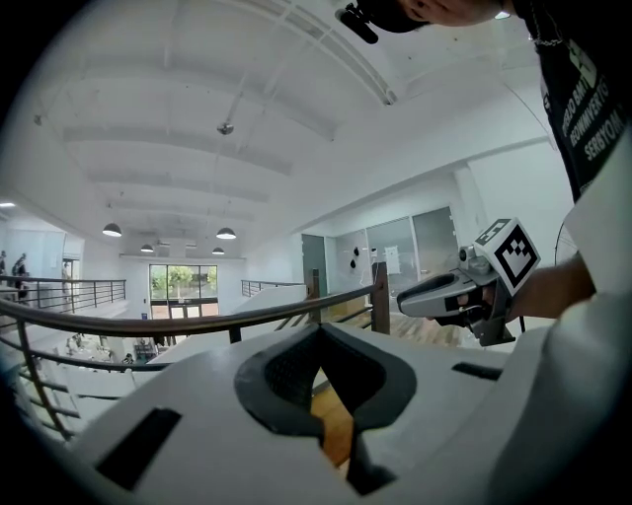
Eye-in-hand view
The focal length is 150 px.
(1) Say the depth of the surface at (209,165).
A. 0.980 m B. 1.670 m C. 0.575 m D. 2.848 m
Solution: D
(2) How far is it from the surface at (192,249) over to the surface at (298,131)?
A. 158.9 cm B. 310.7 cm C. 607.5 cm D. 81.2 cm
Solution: C
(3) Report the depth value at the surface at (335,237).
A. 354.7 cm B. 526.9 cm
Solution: B
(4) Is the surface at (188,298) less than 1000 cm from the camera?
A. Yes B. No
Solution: A
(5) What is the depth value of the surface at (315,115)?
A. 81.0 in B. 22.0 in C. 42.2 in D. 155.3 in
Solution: A
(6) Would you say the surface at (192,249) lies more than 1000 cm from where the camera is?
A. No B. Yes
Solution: A
